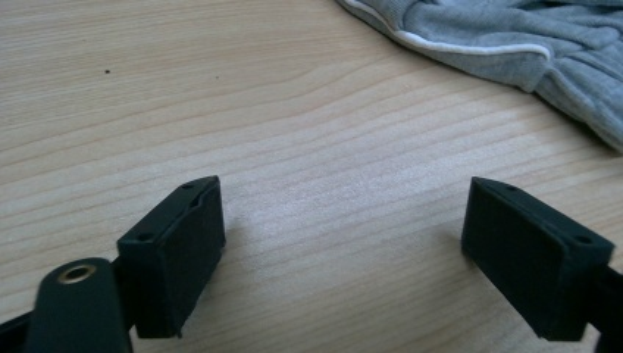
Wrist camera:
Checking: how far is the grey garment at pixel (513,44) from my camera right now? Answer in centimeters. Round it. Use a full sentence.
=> From the lens, the grey garment at pixel (513,44) is about 13 centimeters away.
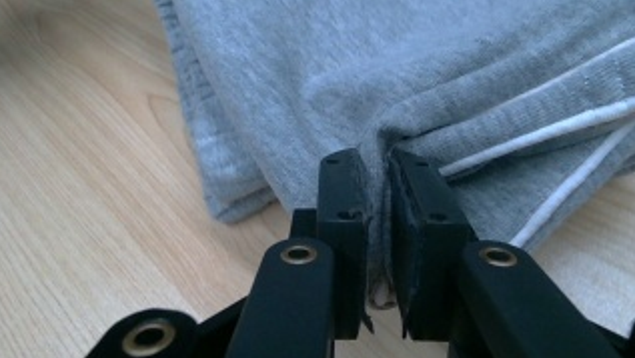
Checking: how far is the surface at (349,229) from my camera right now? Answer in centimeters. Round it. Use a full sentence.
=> From the lens, the surface at (349,229) is about 8 centimeters away.
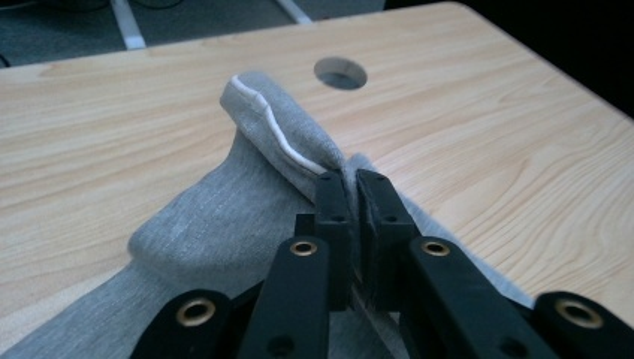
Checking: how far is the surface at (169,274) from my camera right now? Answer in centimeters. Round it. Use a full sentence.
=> From the lens, the surface at (169,274) is about 17 centimeters away.
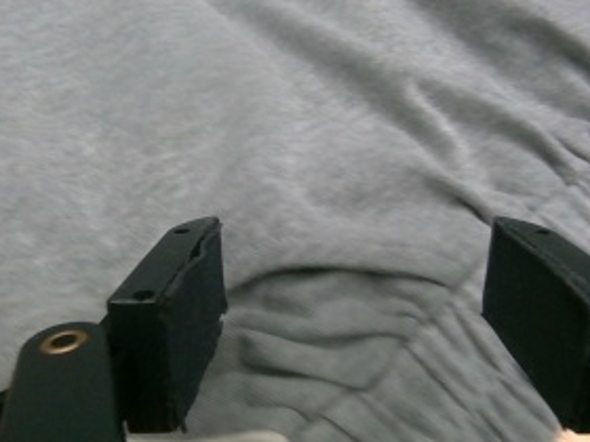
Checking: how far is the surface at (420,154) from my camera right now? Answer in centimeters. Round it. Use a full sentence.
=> From the lens, the surface at (420,154) is about 14 centimeters away.
